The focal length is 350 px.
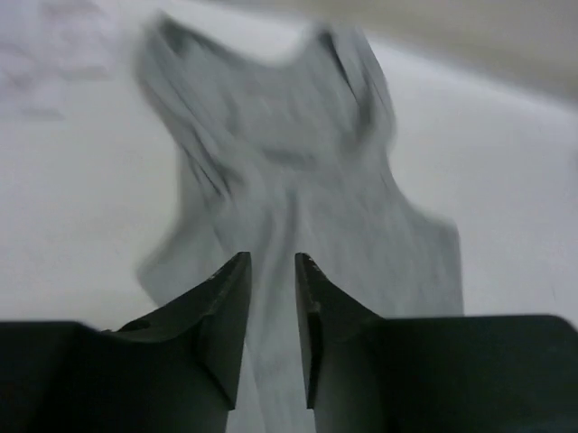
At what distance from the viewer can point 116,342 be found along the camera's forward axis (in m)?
0.041

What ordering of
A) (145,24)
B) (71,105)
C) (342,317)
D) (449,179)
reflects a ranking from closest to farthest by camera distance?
(342,317), (71,105), (145,24), (449,179)

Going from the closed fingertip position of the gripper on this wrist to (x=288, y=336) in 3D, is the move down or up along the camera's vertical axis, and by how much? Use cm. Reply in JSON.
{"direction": "down", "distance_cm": 7.9}

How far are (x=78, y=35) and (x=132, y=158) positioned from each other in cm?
11.1

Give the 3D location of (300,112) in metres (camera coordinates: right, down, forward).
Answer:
(0.018, -0.107, 0.344)

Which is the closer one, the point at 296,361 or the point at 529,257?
the point at 296,361

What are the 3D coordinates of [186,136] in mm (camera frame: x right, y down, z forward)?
(-84, -75, 309)

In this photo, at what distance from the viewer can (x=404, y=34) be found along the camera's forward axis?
1.325 ft

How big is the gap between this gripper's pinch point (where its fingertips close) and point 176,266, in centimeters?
15.7

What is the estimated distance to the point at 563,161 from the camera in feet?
1.397

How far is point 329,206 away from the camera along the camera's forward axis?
33.0cm

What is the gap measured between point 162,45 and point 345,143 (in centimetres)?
19.5

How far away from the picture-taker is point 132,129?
0.298m

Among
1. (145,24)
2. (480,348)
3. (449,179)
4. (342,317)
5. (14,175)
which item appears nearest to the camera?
(480,348)

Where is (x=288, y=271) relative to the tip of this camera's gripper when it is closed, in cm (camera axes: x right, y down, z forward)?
(1.0, 2.6, 15.7)

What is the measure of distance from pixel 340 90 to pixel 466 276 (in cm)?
22.9

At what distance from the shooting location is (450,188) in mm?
372

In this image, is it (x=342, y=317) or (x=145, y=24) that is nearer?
(x=342, y=317)

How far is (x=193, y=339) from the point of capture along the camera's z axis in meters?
0.065

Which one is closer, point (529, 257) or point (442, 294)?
point (442, 294)

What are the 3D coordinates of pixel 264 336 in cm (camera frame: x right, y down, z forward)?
(-1.5, 9.4, 28.9)

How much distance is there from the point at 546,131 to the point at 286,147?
0.340 metres

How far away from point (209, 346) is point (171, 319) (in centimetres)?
1.1

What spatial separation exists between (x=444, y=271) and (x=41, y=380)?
36.8 cm

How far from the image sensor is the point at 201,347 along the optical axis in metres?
0.069

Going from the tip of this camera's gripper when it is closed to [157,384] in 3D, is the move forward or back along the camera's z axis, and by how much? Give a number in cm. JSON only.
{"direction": "back", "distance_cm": 9.6}

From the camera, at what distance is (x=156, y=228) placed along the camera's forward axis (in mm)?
286
